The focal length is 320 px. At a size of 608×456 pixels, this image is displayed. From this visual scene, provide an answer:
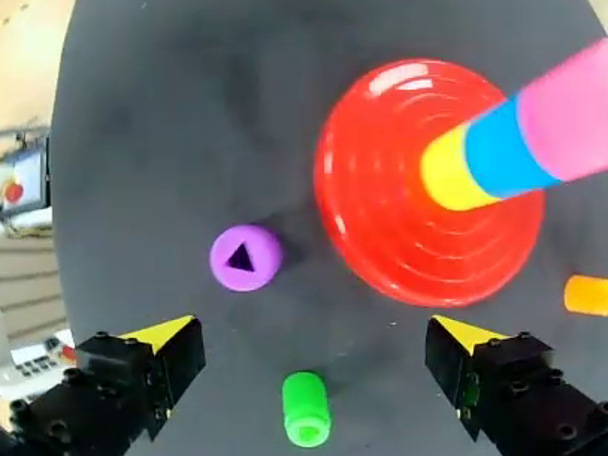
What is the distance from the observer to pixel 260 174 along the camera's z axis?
7.76 inches

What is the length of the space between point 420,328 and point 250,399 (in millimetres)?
126

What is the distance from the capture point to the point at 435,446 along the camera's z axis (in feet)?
0.635

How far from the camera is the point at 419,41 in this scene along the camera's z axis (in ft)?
0.662

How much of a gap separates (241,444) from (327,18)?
1.069 feet

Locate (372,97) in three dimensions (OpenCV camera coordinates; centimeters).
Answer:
(4.1, -7.9, 17.8)

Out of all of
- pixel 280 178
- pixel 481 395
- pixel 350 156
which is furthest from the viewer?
pixel 280 178

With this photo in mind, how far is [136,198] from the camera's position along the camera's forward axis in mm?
195

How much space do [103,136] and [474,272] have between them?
275 mm

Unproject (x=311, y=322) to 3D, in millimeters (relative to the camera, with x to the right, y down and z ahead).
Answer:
(4, 60, 195)

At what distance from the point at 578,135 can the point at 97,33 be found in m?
0.336

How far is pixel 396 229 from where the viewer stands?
0.174m

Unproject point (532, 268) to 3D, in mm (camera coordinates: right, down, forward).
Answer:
(177, 34, 199)

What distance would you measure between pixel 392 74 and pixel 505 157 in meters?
0.105

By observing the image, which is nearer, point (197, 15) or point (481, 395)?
point (481, 395)

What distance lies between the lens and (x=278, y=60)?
0.655 feet

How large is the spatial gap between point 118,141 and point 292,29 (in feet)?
0.498

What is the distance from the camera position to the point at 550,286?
0.199 metres

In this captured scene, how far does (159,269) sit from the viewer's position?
0.194 metres

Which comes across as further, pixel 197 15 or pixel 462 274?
pixel 197 15

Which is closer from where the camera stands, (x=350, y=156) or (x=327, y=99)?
(x=350, y=156)

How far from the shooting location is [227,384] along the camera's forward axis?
0.193 meters

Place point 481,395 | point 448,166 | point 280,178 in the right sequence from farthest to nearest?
point 280,178, point 448,166, point 481,395
